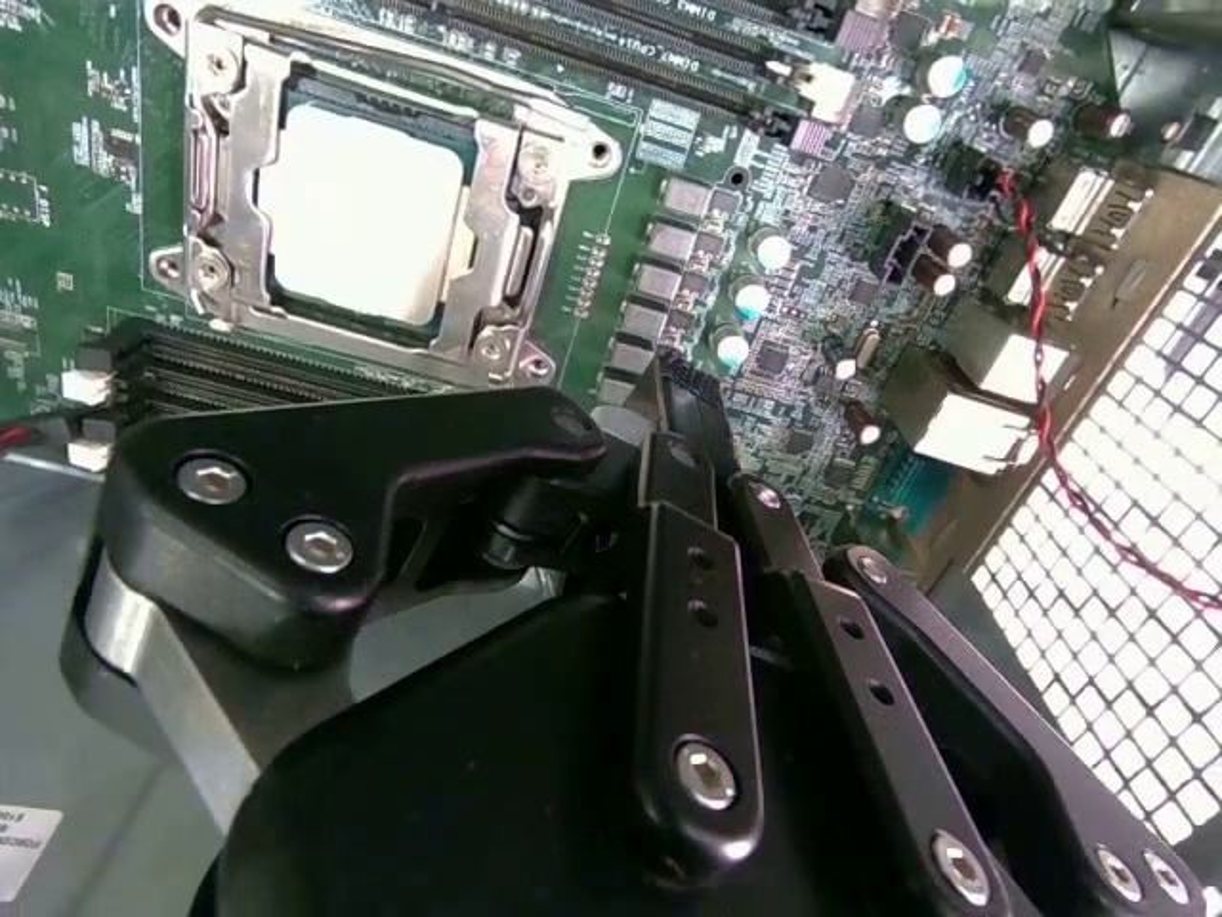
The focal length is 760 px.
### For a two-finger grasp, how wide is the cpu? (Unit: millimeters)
44 millimetres

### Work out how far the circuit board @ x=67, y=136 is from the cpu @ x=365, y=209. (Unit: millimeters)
70 millimetres

